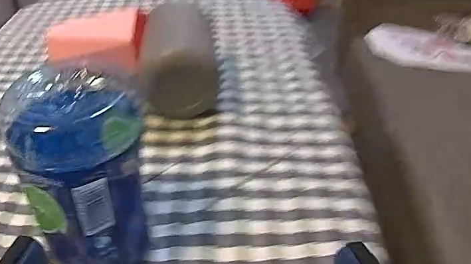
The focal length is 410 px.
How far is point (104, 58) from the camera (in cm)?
37.1
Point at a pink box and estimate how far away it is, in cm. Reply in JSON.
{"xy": [109, 37], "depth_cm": 36.0}
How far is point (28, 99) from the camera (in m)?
0.181
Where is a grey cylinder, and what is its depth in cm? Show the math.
Location: (179, 61)
Opposite edges: (139, 59), (216, 59)
Size in the image = 216 − 139 = 77 px
Physical size ≈ 6.1 cm
Depth = focal length × physical size ÷ size in the image = 410 × 6.1 ÷ 77 = 32.5 cm
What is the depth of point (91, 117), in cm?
17.1
